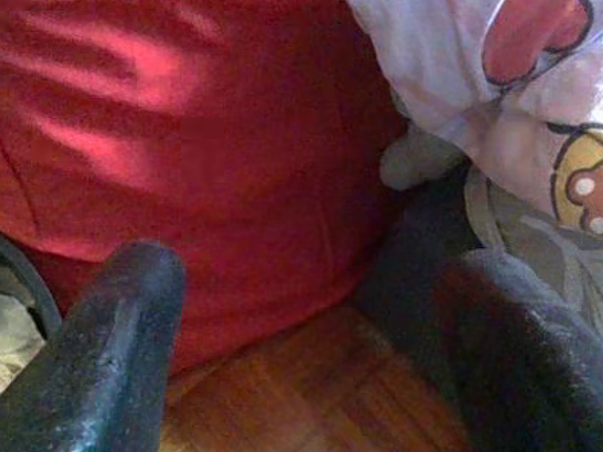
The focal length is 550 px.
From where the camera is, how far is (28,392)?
5.9 cm

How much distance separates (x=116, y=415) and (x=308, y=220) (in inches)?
18.11

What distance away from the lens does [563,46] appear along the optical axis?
1.058ft

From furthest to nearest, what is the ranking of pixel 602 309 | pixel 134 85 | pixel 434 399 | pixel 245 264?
pixel 434 399 > pixel 245 264 > pixel 602 309 > pixel 134 85

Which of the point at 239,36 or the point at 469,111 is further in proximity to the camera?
the point at 469,111

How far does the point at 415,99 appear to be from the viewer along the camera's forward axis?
36.2 cm

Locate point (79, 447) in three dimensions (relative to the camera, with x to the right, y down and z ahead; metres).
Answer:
(-0.023, 0.023, 0.054)

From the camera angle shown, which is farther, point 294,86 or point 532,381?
point 294,86

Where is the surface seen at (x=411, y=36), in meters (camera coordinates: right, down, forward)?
(0.063, -0.109, 0.322)

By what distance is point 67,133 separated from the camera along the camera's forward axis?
296mm

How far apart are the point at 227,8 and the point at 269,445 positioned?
46.0 centimetres

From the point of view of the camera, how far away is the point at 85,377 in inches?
2.36

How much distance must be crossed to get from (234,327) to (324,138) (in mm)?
220

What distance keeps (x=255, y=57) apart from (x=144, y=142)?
0.280 feet

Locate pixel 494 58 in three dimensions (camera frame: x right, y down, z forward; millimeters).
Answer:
(113, -99, 331)

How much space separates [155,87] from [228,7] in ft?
0.196

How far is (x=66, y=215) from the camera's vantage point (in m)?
0.350

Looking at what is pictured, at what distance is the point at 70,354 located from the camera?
0.063m

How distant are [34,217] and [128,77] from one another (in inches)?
4.97

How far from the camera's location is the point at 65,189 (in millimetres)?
331

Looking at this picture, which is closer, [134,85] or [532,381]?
[532,381]

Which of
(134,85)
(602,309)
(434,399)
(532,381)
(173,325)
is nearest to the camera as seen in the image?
(532,381)

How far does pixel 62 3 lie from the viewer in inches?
9.09
